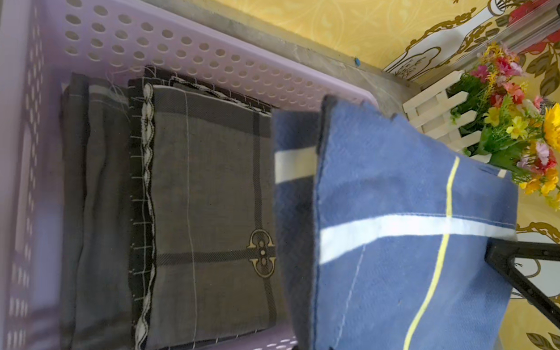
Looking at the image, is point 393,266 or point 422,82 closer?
point 393,266

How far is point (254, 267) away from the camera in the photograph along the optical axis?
0.256 meters

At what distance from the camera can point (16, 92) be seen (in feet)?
0.562

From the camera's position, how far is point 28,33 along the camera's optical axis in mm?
186

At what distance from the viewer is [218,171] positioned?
26.3 cm

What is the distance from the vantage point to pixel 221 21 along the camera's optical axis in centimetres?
39.7

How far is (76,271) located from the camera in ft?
0.677

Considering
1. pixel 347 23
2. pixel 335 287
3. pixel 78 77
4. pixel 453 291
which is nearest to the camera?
pixel 335 287

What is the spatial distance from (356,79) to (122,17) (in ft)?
1.255

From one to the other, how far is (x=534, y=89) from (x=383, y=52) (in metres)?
0.322

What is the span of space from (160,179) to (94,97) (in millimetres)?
81

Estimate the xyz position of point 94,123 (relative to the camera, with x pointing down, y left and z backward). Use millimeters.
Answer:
(-35, 136, -239)

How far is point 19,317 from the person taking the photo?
0.557 ft

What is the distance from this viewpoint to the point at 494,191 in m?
0.194

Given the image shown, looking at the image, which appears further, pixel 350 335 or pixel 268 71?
pixel 268 71

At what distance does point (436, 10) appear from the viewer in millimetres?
511

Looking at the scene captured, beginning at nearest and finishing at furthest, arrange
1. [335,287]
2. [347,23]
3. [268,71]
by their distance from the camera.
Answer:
[335,287] → [268,71] → [347,23]

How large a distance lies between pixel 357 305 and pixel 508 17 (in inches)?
27.68

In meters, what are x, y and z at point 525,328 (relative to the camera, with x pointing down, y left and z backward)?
(0.300, -0.511, -0.562)

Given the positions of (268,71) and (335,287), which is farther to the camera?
(268,71)

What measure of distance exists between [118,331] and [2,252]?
9.2 cm

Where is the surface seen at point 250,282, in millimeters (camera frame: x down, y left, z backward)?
(84, 24, -248)

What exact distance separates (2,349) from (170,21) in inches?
8.44
